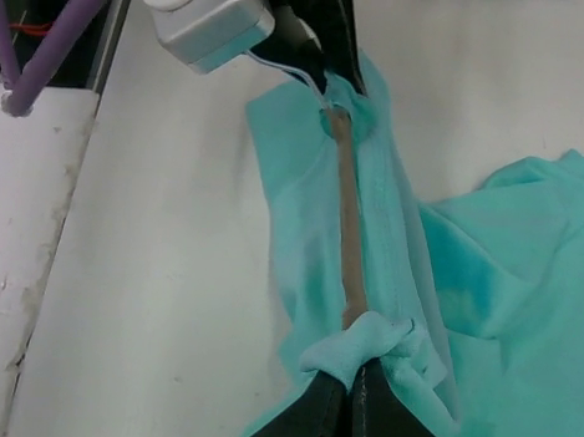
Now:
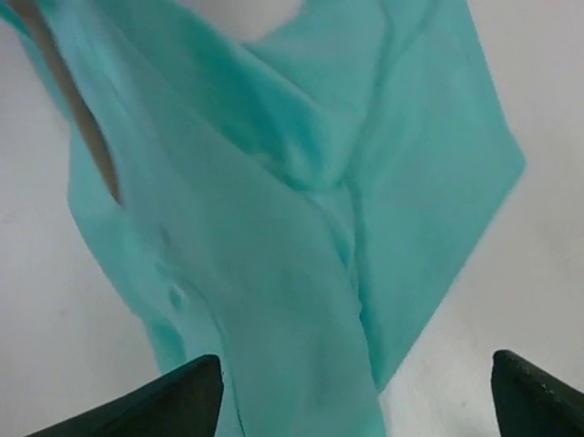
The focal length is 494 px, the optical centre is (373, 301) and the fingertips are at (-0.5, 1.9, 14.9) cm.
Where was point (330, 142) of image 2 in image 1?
[500, 300]
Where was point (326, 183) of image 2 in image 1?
[483, 334]
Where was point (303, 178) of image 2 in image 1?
[463, 324]
